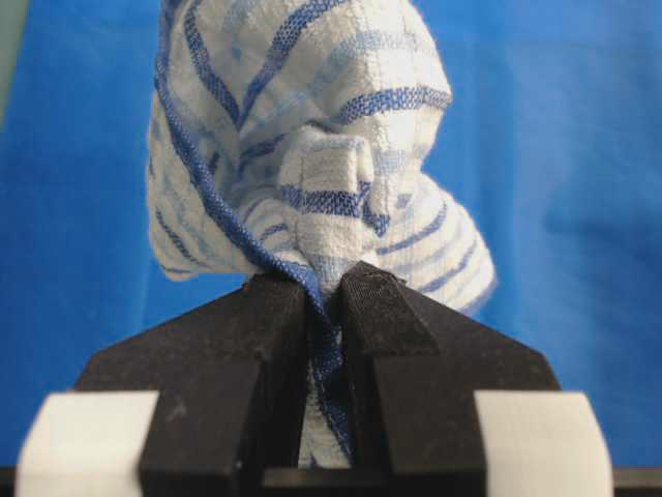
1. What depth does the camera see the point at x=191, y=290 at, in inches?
Around 22.2 inches.
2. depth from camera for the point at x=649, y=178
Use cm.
Around 61.0 centimeters.
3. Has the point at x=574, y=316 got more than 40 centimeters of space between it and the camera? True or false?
True.
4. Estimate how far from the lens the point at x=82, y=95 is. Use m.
Around 0.645 meters.
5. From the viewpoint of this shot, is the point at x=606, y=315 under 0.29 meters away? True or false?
False.
